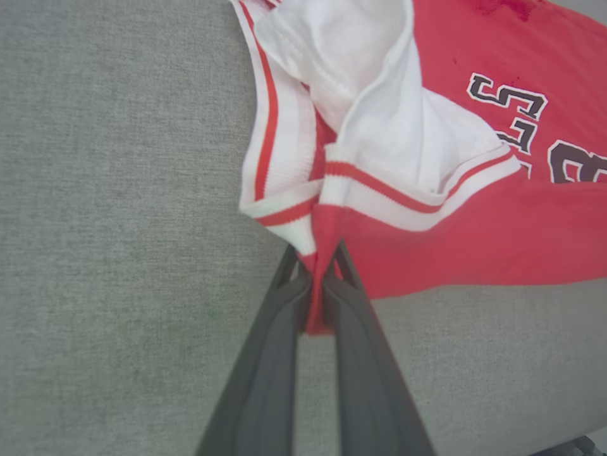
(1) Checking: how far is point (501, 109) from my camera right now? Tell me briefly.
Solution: 20.6cm, roughly.
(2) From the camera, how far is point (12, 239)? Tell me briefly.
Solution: 14.2cm, roughly.
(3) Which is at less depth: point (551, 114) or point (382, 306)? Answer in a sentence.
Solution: Point (382, 306) is closer.
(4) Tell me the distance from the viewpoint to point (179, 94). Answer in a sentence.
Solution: It's 16.6cm away.
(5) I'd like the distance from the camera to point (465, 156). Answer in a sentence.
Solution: It's 16.7cm away.
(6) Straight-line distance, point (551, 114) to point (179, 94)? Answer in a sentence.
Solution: They're about 26.1cm apart.
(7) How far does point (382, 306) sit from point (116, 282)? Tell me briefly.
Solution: 13.4cm or so.
